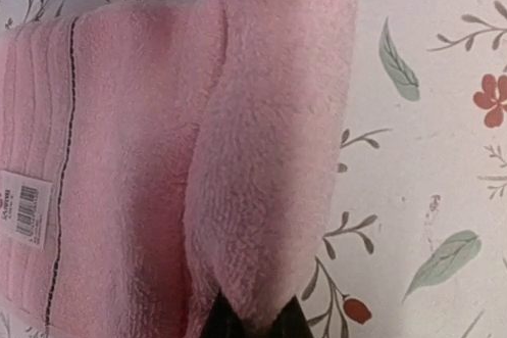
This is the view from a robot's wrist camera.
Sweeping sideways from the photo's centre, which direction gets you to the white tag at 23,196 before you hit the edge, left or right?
Left.
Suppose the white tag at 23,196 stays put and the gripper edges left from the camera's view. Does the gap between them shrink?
Yes.
